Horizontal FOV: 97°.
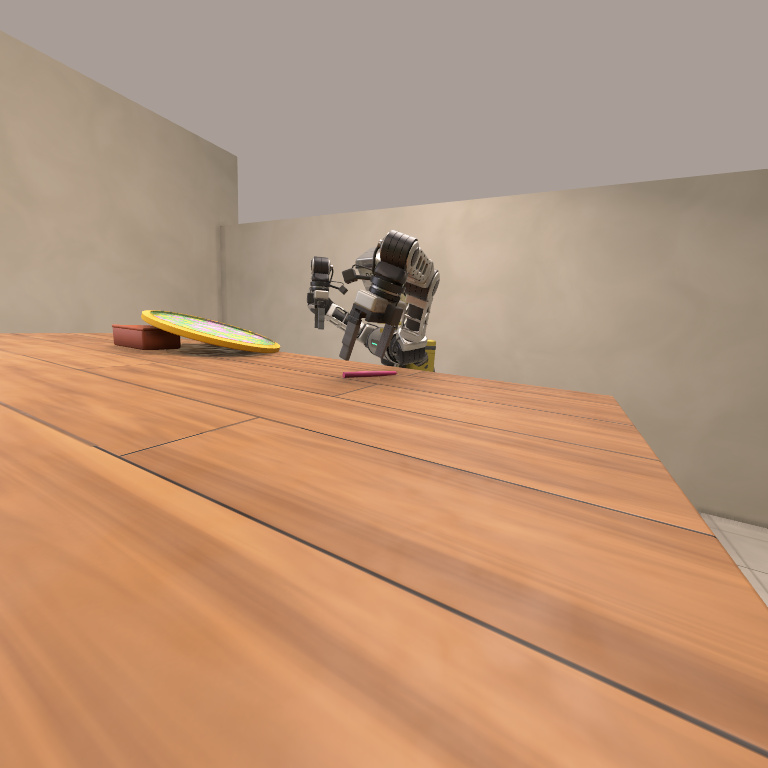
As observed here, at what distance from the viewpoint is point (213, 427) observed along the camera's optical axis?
0.343 m

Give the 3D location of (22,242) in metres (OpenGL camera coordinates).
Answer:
(-2.134, 0.835, -1.991)

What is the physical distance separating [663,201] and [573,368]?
882 millimetres

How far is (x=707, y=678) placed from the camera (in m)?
0.120

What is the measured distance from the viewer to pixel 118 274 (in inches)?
95.77

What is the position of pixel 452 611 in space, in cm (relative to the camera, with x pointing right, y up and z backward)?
(2.9, -9.5, -14.1)

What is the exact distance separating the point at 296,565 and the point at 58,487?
0.576 feet

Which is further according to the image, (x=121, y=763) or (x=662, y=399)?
(x=662, y=399)

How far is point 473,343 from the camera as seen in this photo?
213.6 centimetres

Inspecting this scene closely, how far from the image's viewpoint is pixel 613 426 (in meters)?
0.443

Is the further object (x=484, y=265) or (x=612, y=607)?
(x=484, y=265)

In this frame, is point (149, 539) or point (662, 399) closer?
point (149, 539)

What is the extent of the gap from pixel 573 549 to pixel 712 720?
81 mm

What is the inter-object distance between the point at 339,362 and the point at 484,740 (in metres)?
0.825

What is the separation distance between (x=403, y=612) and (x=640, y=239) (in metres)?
2.157

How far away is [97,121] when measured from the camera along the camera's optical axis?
2.211m

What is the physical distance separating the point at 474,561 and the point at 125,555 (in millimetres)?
170

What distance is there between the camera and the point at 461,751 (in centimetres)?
9.5

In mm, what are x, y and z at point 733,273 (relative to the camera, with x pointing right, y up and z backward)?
(1598, 505, -1542)

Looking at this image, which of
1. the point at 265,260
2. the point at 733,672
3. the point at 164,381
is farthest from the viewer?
the point at 265,260

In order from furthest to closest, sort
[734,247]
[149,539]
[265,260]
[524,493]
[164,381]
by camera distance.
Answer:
1. [265,260]
2. [734,247]
3. [164,381]
4. [524,493]
5. [149,539]

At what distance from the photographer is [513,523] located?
0.208 metres

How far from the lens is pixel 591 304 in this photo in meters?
1.814
